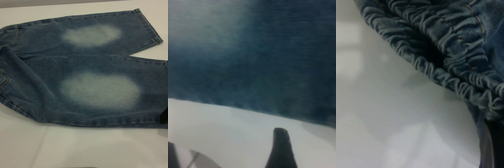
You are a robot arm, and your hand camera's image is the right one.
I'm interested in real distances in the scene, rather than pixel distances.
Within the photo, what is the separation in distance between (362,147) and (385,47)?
0.09 metres

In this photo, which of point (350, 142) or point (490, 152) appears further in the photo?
point (350, 142)

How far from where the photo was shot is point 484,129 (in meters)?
0.12

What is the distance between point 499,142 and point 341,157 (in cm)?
14.0

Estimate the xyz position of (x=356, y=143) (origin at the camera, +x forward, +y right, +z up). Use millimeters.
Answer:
(186, -55, -52)

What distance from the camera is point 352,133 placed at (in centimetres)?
18.4

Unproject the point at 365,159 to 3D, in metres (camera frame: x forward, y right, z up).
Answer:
(0.190, -0.047, -0.066)

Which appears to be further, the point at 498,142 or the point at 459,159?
the point at 459,159

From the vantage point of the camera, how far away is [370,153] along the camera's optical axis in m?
0.19

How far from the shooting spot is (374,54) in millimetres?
179

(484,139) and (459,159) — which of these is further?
(459,159)

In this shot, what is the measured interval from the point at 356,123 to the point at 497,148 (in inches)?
4.99

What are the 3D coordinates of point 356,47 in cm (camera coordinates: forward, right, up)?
(17.5, -5.2, 2.9)

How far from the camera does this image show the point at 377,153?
0.19m

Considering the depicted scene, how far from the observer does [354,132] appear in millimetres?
184

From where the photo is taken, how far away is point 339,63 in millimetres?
174

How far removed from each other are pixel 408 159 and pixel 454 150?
4.5cm

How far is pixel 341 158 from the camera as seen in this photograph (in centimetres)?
18.5

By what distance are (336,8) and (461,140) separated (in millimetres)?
158

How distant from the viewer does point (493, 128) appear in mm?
110

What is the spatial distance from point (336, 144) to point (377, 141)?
0.110 ft
